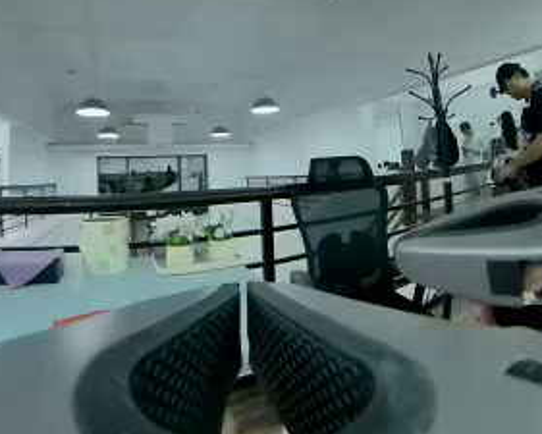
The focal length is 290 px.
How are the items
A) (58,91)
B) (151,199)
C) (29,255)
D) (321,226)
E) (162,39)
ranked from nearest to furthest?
(29,255) < (151,199) < (321,226) < (162,39) < (58,91)

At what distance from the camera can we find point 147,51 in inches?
150.56

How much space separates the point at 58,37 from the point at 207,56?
2.400 metres

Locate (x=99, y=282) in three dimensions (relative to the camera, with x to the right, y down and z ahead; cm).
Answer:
(-53.9, 23.3, 86.1)

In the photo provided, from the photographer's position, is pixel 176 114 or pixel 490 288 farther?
pixel 176 114

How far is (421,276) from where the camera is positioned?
17.0 cm

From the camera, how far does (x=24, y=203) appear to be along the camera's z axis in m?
0.997

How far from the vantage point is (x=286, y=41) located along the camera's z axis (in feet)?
13.425

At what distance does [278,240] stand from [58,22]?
389.9cm

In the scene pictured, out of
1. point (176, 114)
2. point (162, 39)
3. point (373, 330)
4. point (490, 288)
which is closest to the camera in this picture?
point (373, 330)

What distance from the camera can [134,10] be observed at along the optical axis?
9.321ft

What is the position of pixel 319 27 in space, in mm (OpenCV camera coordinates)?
(810, -2820, 3811)

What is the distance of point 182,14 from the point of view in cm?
311.5

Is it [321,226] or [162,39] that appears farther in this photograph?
[162,39]

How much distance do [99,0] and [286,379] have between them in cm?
411.6

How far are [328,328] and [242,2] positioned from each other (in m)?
4.077

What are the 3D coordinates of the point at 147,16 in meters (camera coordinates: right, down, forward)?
(-1.627, -2.612, 3.024)

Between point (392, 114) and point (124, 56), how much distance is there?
16.292ft

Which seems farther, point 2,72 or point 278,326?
point 2,72

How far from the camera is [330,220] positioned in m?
1.491

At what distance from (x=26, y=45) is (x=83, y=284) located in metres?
4.249

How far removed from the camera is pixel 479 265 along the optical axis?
139 mm

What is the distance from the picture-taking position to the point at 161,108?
581.8 centimetres
